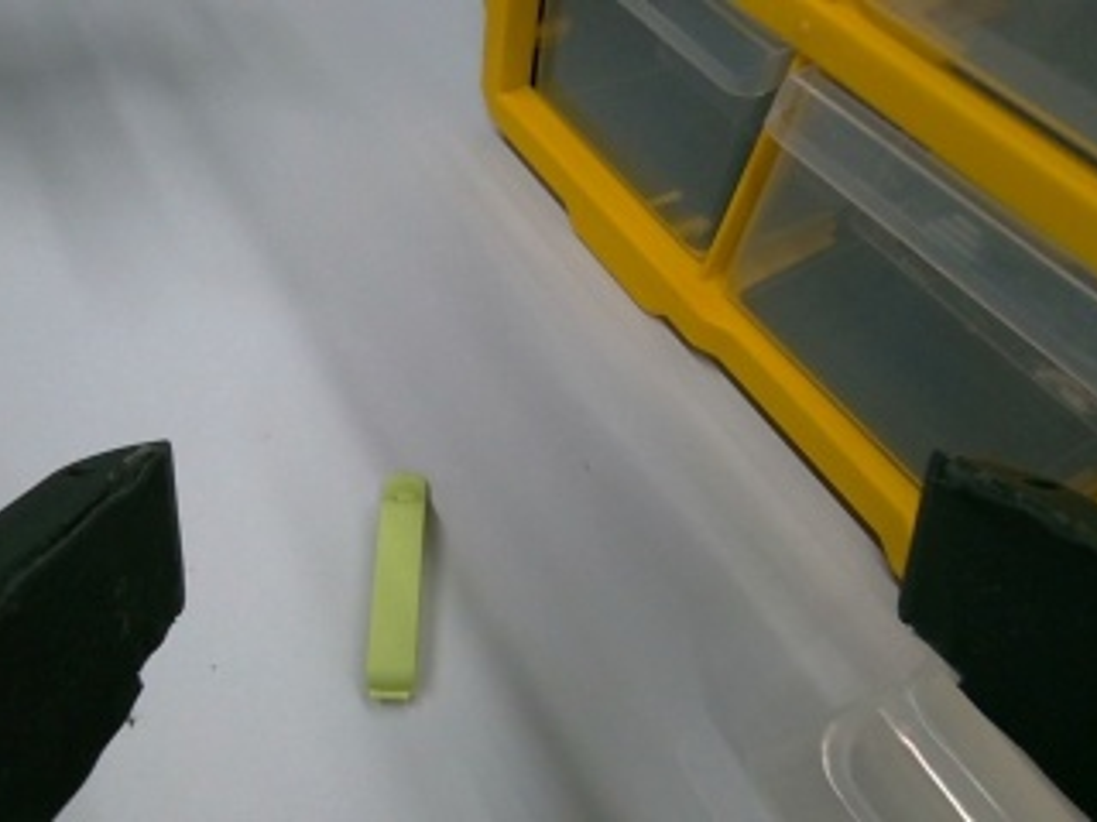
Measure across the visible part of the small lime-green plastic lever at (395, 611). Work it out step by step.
Physical span ≈ 6.6 cm
Endpoints: (390, 701), (404, 475)
Apparent span = sqrt((404 - 390)^2 + (701 - 475)^2) = 226 px
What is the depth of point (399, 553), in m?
0.211
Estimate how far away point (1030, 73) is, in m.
0.149
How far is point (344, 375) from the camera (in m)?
0.258
